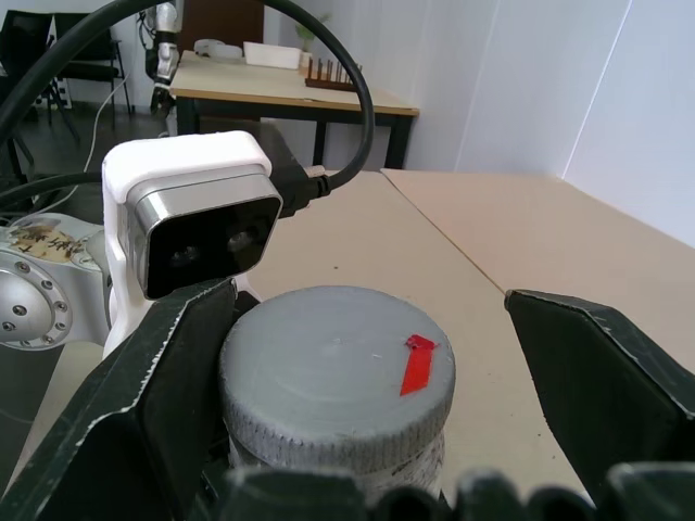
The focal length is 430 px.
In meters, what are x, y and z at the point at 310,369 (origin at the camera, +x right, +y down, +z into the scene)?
(-0.006, 0.019, 0.076)

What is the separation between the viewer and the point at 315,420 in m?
0.067

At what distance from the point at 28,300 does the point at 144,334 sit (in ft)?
0.550

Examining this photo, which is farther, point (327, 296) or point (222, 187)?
point (222, 187)

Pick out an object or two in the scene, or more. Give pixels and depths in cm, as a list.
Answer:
- ribbed grey lid (338, 375): 7.5 cm

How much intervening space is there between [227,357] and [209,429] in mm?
13

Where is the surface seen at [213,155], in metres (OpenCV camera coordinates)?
(-0.037, -0.030, 0.124)

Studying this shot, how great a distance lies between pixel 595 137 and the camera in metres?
0.780

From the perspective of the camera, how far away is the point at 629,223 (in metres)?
0.712

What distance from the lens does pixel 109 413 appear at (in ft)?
0.182

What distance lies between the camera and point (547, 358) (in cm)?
8.6

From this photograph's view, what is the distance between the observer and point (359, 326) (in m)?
0.086

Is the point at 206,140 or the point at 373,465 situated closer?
the point at 373,465

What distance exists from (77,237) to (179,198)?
0.131 metres

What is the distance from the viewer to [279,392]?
7.2 cm

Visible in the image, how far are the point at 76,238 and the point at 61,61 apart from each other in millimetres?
104

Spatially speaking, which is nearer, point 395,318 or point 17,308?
point 395,318

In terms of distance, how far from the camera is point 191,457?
0.070 metres
